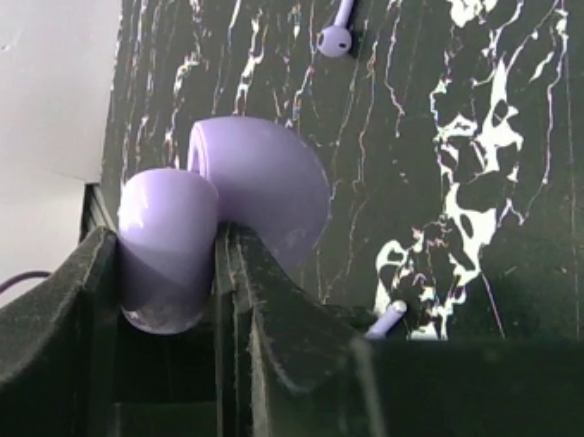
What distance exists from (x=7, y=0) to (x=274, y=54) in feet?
1.539

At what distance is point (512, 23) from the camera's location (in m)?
0.239

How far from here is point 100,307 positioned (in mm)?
106

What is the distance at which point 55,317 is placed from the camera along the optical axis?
87 millimetres

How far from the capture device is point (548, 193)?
0.227 m

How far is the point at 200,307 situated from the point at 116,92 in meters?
0.665

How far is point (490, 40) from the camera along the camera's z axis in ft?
0.813

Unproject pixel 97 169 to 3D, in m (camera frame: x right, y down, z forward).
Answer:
(-0.251, -0.063, 0.850)

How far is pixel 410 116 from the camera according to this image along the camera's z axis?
0.946 ft

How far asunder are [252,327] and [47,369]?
0.029m

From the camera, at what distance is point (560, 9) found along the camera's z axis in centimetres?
22.1

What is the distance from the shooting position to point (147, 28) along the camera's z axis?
0.650 meters

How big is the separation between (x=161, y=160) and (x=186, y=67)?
0.322 ft

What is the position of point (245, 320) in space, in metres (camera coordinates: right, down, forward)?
(-0.007, 0.014, 0.096)

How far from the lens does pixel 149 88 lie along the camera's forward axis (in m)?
0.639

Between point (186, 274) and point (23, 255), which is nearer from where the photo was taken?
point (186, 274)

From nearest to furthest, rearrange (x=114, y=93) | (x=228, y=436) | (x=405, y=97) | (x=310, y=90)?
(x=228, y=436), (x=405, y=97), (x=310, y=90), (x=114, y=93)

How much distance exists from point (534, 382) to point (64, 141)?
0.842 m

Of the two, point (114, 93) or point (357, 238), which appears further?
point (114, 93)

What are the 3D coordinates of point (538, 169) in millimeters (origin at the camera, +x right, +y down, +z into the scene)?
(79, -16, 231)

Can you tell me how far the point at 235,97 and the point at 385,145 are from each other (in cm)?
17.5

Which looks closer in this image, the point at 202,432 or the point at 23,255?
the point at 202,432

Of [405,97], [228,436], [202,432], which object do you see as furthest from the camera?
[405,97]
